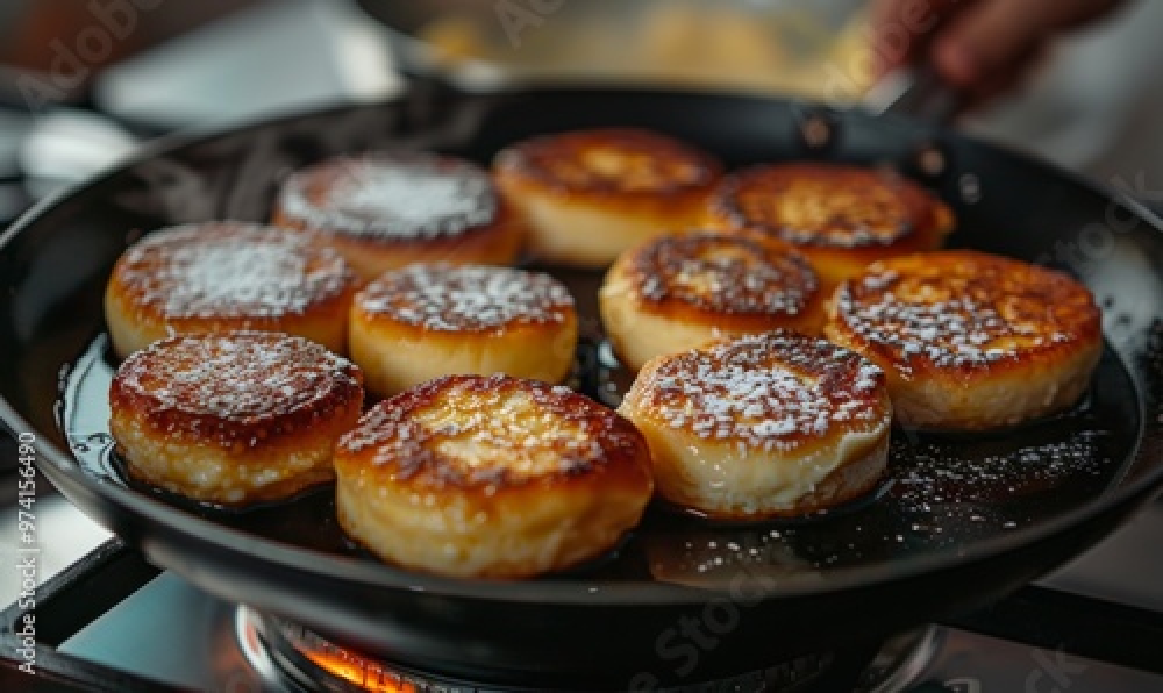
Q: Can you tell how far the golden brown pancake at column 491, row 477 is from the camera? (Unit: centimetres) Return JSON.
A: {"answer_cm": 43.4}
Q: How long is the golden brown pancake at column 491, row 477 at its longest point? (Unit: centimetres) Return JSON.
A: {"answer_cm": 6.5}
